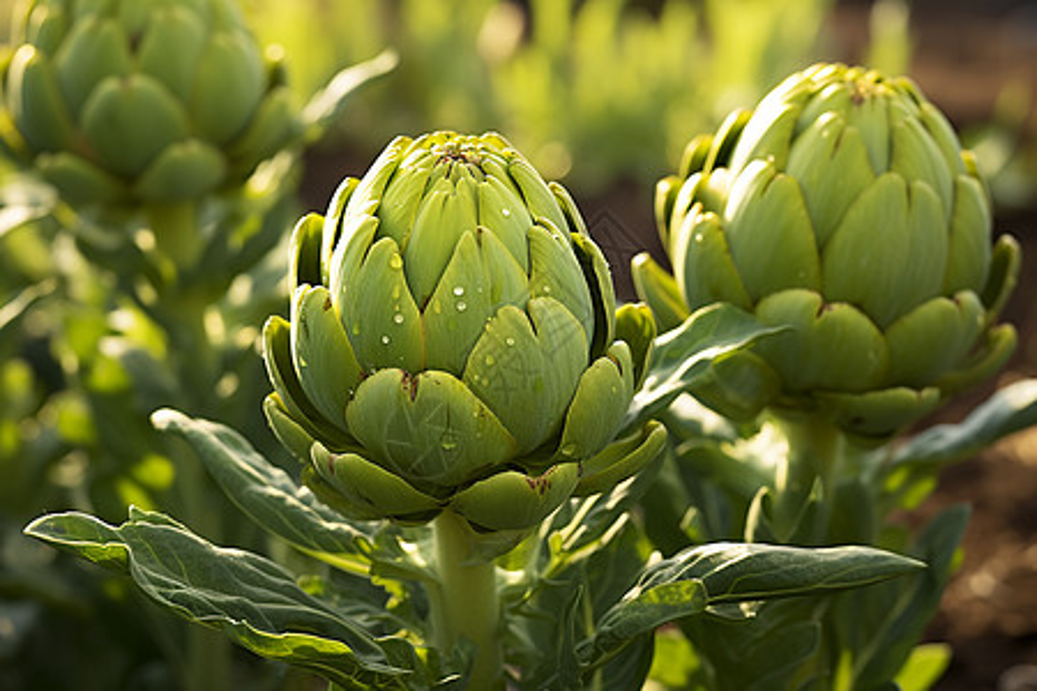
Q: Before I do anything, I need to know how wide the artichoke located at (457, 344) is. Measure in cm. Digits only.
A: 9.7
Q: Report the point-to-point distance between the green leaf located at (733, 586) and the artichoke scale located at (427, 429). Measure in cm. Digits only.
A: 9.5
